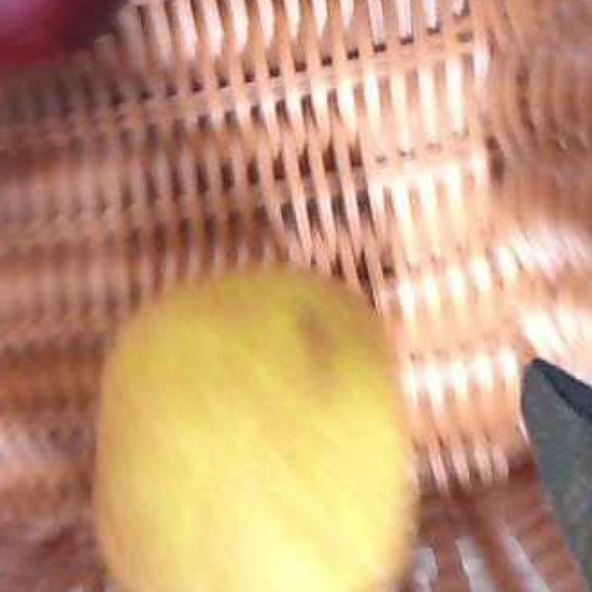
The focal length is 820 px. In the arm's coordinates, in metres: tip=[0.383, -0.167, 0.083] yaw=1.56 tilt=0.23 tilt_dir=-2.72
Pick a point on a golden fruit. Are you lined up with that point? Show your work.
Golden fruit: pixel (255, 450)
Where the gripper would land: (233, 369)
Offset right in the picture ≈ 0.003 m
Offset up in the picture ≈ -0.013 m
Picture right, in the arm's axes = (cos(yaw), sin(yaw)) = (cos(1.56), sin(1.56)) = (0.011, 1.000)
Picture up, in the arm's axes = (-sin(yaw), cos(yaw)) = (-1.000, 0.011)
Move = offset right × picture right + offset up × picture up = 0.003 × (0.011, 1.000) + (-0.013) × (-1.000, 0.011) = (0.013, 0.003) m
Target = tip + move = (0.383, -0.167) + (0.013, 0.003) = (0.396, -0.164) m
Distance to move = √(0.013² + 0.003²) = 0.013 m
Lined up (within 0.02 m)? 0.013 < 0.02, so yes
